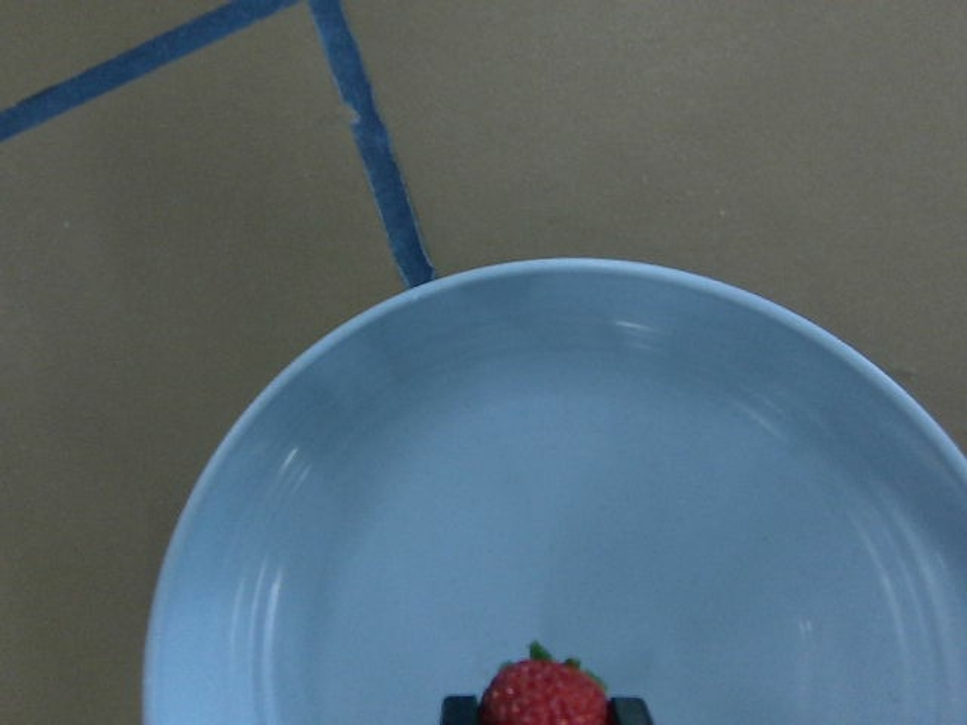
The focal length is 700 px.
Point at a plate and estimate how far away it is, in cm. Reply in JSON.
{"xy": [626, 464], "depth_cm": 17.8}
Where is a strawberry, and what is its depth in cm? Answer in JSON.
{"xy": [535, 691], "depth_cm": 14.3}
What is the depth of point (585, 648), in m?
0.176
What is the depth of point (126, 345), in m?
0.207
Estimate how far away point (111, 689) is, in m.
0.199
